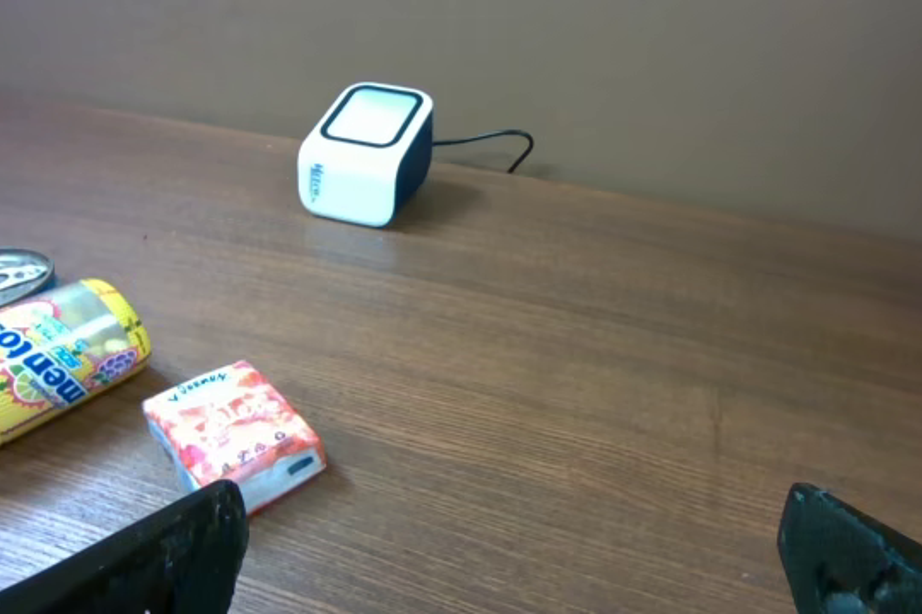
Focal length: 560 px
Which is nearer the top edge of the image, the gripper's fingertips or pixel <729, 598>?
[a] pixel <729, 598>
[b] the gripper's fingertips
b
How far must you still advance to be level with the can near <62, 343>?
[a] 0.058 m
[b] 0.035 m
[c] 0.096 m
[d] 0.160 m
d
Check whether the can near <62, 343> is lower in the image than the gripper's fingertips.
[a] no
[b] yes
a
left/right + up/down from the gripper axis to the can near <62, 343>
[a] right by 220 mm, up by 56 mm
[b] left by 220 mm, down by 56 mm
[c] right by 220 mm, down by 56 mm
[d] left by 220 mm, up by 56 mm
b
